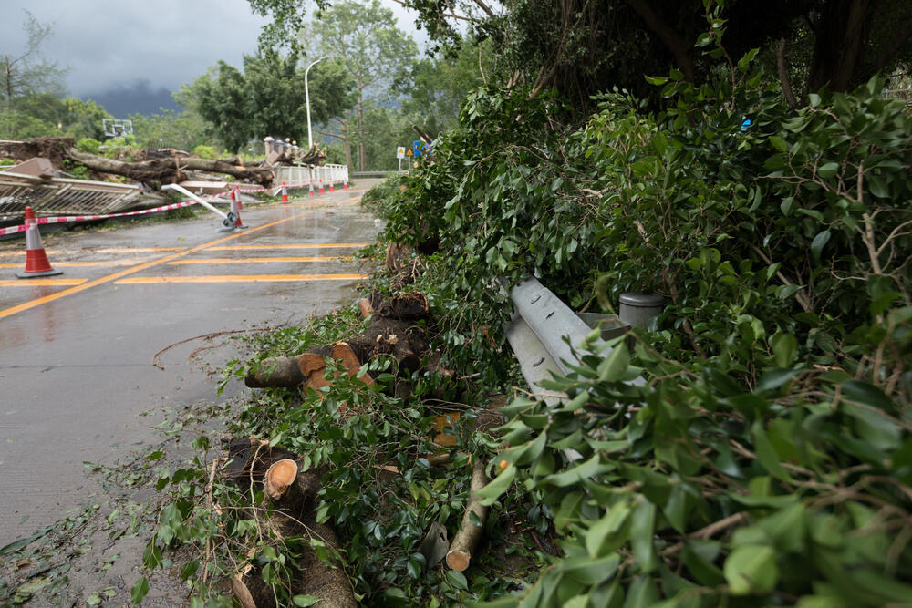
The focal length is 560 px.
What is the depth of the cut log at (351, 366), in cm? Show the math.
Endpoints: (334, 344), (373, 384)
Actual size ≈ 31.2 cm
Size in the image = √((373 − 334)² + (384 − 344)²) = 56 px
Depth = focal length × actual size / size in the image = 560 × 31.2 / 56 = 312.0 cm
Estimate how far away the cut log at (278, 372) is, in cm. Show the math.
Endpoints: (244, 382), (304, 376)
Actual size ≈ 34.7 cm
Size in the image = √((304 − 244)² + (382 − 376)²) = 60 px
Depth = focal length × actual size / size in the image = 560 × 34.7 / 60 = 323.9 cm
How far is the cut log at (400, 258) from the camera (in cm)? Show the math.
Endpoints: (395, 242), (395, 272)
Actual size ≈ 33.1 cm
Size in the image = 272 − 242 = 30 px
Depth = focal length × actual size / size in the image = 560 × 33.1 / 30 = 617.9 cm
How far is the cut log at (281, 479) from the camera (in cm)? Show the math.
Endpoints: (293, 459), (269, 498)
Actual size ≈ 17.9 cm
Size in the image = √((293 − 269)² + (498 − 459)²) = 46 px
Depth = focal length × actual size / size in the image = 560 × 17.9 / 46 = 217.9 cm
